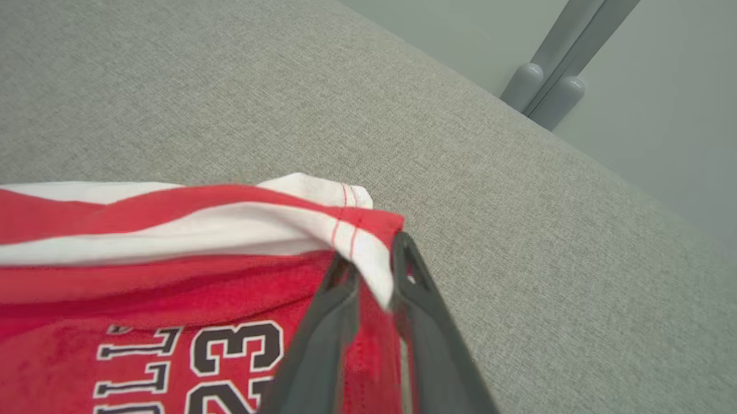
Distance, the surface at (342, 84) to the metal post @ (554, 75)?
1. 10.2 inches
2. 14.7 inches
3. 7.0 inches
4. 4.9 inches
2. 14.7 inches
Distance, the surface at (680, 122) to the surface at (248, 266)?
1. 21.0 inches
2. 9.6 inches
1. 21.0 inches
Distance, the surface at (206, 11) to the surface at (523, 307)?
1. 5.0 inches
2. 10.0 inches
2. 10.0 inches
